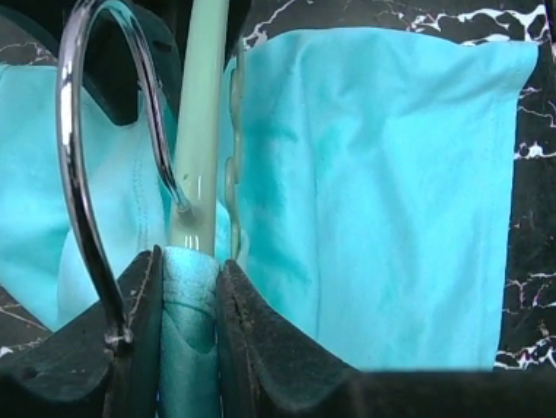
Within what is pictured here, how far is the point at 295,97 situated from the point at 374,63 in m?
0.06

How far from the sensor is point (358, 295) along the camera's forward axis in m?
0.37

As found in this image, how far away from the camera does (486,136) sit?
0.39 m

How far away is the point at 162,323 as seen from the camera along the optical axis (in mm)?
97

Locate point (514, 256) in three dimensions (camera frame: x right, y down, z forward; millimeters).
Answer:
(150, 30, 391)

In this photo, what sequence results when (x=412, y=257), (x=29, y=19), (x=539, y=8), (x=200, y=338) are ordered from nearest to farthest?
(x=200, y=338) < (x=29, y=19) < (x=412, y=257) < (x=539, y=8)

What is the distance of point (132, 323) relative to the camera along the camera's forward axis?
0.09 metres

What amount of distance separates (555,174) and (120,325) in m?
0.37

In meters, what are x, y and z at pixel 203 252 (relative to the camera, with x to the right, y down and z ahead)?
(-0.018, 0.011, 0.140)

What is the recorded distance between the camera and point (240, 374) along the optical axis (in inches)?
3.01

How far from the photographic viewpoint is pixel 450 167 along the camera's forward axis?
0.39m

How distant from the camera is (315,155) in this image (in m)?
0.37

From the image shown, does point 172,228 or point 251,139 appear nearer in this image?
point 172,228

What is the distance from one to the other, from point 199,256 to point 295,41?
0.845 ft

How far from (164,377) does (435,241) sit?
1.076ft

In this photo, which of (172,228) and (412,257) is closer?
(172,228)

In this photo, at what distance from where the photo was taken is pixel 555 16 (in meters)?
0.41

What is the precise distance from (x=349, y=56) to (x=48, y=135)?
198mm

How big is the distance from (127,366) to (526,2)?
40.9 cm

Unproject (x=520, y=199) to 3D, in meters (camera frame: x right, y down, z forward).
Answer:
(0.155, -0.006, 0.395)

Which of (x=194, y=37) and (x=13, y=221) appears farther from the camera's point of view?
(x=13, y=221)

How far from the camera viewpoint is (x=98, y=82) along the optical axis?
279mm

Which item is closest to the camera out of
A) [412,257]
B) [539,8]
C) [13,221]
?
[13,221]
